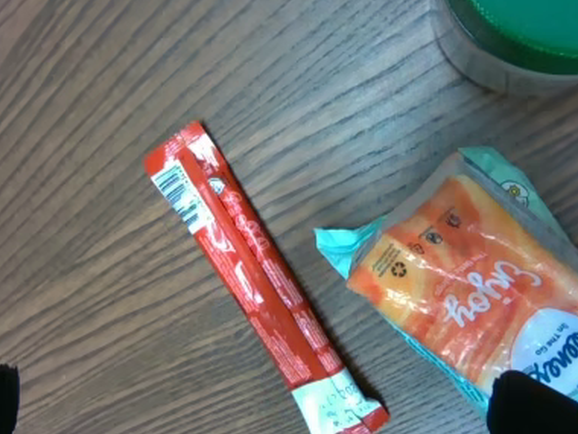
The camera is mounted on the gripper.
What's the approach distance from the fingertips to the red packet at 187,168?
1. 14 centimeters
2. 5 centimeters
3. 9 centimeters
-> 1.
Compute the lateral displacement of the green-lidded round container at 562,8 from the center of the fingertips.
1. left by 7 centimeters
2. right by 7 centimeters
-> 2.
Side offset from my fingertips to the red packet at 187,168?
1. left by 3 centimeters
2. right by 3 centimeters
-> 1.
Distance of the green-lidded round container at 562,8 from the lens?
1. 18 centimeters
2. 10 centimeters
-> 2.
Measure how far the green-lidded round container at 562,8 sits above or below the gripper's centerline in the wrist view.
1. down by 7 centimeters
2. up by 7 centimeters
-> 2.
